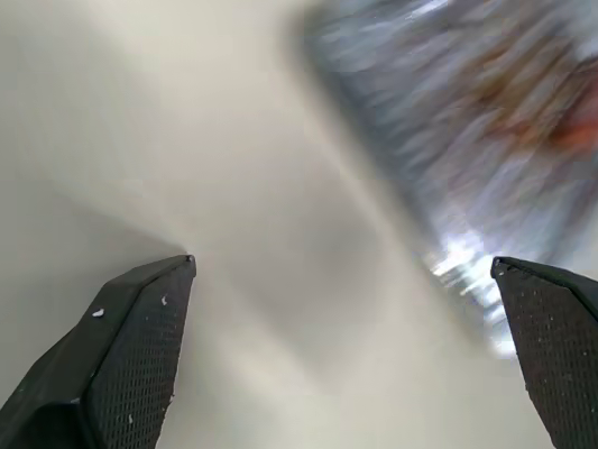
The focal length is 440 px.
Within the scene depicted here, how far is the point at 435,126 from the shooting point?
0.517 ft

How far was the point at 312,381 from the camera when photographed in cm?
11.6

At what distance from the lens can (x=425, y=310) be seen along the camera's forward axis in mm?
138

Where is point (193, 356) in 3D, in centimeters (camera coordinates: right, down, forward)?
(-2.4, 3.0, 10.0)

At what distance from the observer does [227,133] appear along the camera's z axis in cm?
11.4

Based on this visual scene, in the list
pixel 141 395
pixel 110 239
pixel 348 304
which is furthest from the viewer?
pixel 348 304

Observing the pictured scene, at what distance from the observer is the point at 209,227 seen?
0.11 metres

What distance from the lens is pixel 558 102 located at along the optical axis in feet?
0.68

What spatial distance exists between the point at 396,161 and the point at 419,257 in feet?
0.10

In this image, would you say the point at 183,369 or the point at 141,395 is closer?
the point at 141,395

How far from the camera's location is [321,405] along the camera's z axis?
0.12 metres

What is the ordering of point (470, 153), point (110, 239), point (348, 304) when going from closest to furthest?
point (110, 239), point (348, 304), point (470, 153)

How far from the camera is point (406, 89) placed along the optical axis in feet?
0.50

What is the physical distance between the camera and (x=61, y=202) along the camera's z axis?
92 mm

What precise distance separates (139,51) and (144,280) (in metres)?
0.06

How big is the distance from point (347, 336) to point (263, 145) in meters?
0.06

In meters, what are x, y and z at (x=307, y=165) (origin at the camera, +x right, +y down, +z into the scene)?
(0.003, -0.017, 0.126)

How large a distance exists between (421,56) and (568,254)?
4.18 inches

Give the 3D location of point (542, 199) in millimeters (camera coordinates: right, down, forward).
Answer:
(103, -11, 186)

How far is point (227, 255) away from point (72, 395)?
2.22 inches

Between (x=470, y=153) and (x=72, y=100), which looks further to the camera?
(x=470, y=153)

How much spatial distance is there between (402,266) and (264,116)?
6.2 centimetres
